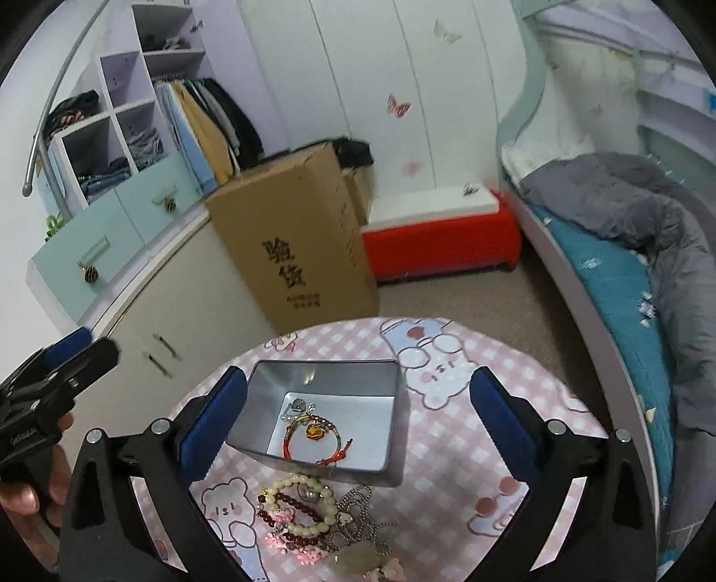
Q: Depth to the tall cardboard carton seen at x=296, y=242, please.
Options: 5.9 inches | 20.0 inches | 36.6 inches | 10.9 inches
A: 36.6 inches
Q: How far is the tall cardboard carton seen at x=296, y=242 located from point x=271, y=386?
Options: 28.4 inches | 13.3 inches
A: 28.4 inches
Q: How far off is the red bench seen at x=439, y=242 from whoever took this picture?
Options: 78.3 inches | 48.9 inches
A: 48.9 inches
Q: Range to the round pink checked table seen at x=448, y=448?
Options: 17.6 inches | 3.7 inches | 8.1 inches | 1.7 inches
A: 8.1 inches
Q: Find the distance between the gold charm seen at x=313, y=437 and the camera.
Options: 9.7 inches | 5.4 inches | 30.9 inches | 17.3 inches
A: 9.7 inches
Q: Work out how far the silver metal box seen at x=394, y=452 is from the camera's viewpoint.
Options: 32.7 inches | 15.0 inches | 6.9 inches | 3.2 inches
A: 6.9 inches
